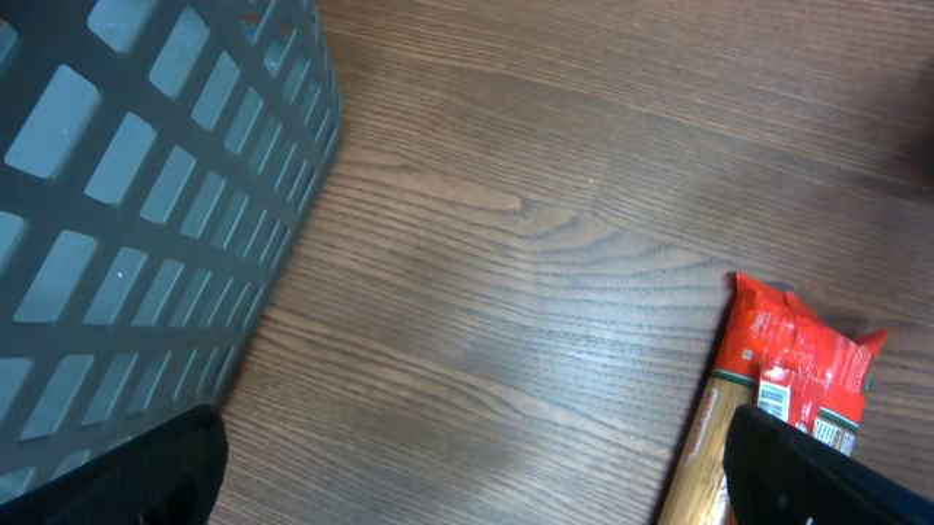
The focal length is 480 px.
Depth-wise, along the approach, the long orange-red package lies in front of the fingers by 6.1 inches.
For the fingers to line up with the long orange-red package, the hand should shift 7.1 inches to the right.
